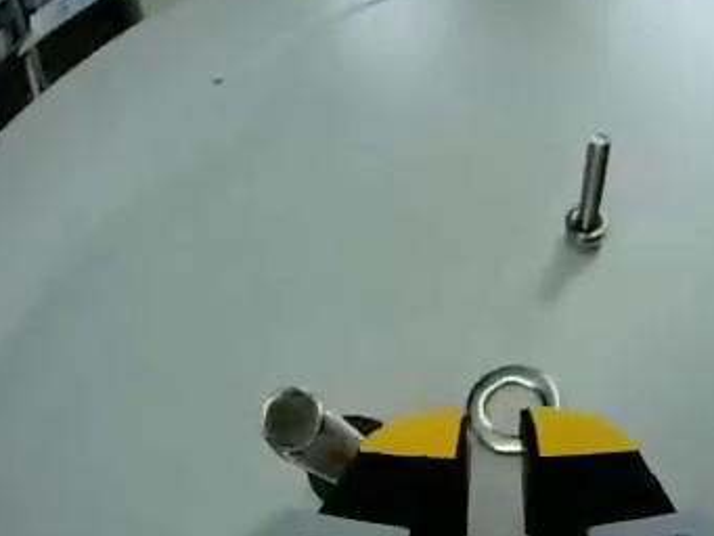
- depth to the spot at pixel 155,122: 395 mm
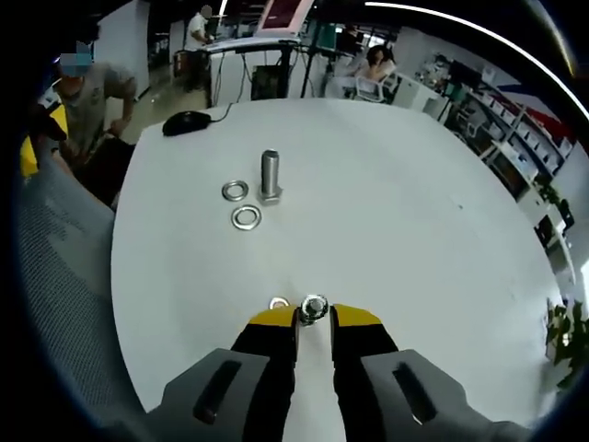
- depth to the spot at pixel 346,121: 440 mm
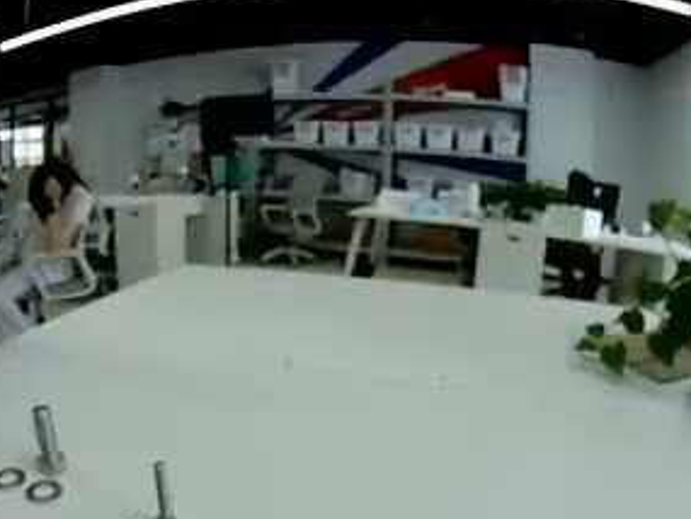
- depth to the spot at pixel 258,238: 5475 mm
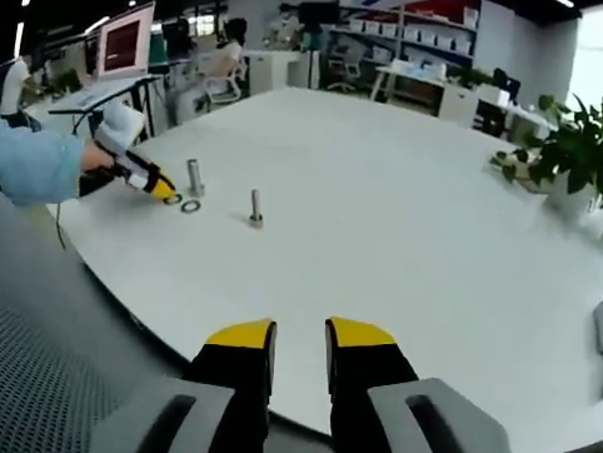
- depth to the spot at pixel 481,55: 3367 mm
